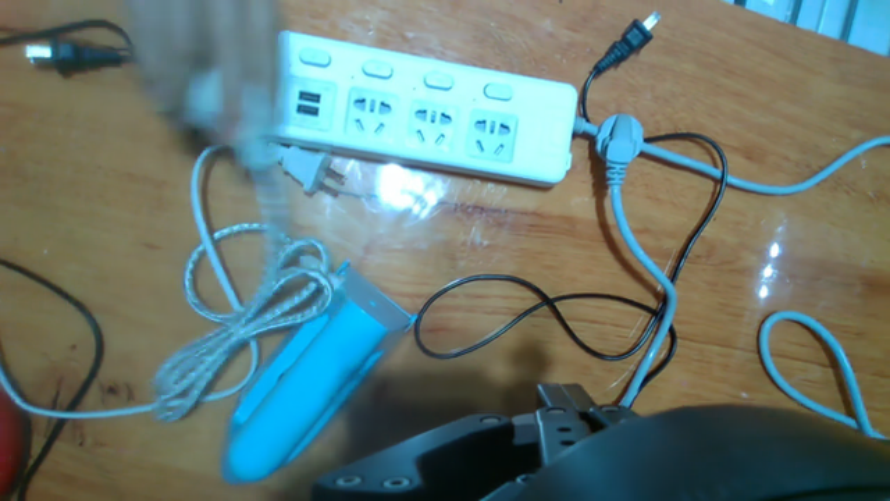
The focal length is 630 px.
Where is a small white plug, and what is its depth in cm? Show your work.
Position in the image: (303, 164)
Edge pixels: (282, 166), (343, 178)
Span in the image = √((343 - 282)² + (178 - 166)²) = 62 px
Physical span ≈ 4.4 cm
Distance from the camera = focal length × physical span / span in the image = 630 × 4.4 / 62 = 44.7 cm
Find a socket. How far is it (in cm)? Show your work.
Position in the image: (492, 125)
Edge pixels: (467, 132), (515, 139)
Span in the image = √((515 - 467)² + (139 - 132)²) = 49 px
Physical span ≈ 3.4 cm
Distance from the camera = focal length × physical span / span in the image = 630 × 3.4 / 49 = 43.7 cm
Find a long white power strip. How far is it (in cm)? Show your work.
Position in the image: (381, 105)
Edge pixels: (281, 86), (571, 139)
Span in the image = √((571 - 281)² + (139 - 86)²) = 295 px
Physical span ≈ 20.2 cm
Distance from the camera = focal length × physical span / span in the image = 630 × 20.2 / 295 = 43.1 cm
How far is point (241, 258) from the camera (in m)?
0.450
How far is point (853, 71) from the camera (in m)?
0.505
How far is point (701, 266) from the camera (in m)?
0.492
